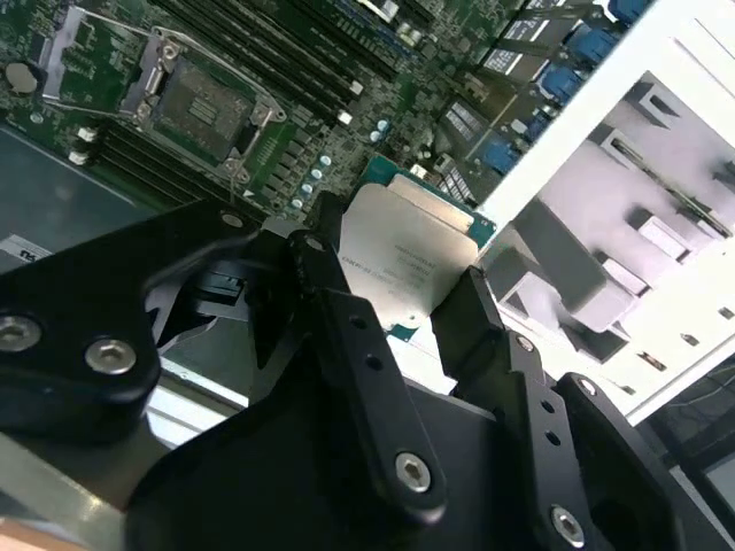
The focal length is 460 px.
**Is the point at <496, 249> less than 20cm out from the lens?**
No.

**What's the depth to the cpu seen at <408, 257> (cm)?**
14.0

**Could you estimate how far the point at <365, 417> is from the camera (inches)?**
2.6

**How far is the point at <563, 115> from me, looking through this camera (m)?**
0.185

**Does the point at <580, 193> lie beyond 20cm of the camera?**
Yes.

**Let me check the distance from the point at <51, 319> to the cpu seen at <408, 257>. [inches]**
3.8

